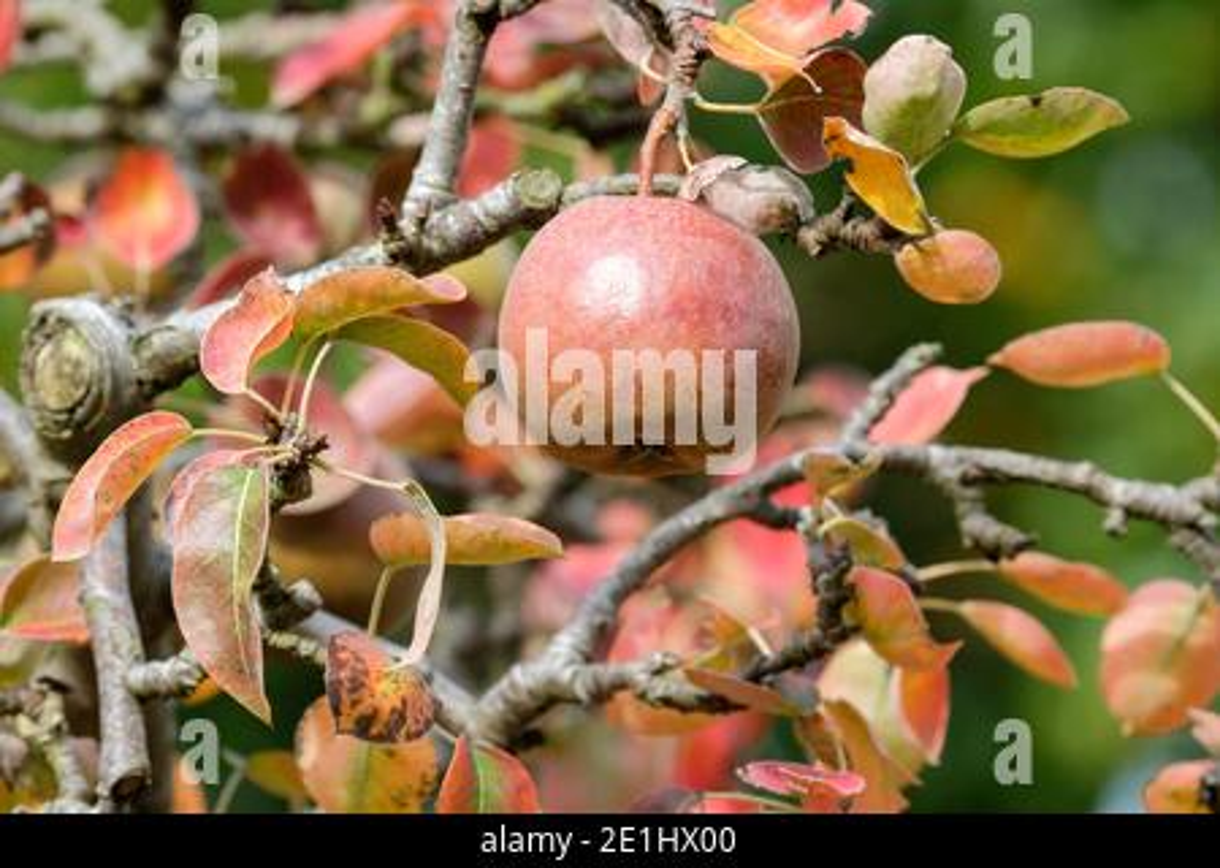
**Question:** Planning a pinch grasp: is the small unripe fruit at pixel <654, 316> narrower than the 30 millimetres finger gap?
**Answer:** No.

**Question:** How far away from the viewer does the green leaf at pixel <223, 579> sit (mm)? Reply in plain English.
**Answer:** The z-distance from the camera to the green leaf at pixel <223, 579> is 665 millimetres.

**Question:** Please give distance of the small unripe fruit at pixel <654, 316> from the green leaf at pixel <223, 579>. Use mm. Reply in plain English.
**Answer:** Measured point to point, the small unripe fruit at pixel <654, 316> and the green leaf at pixel <223, 579> are 103 millimetres apart.

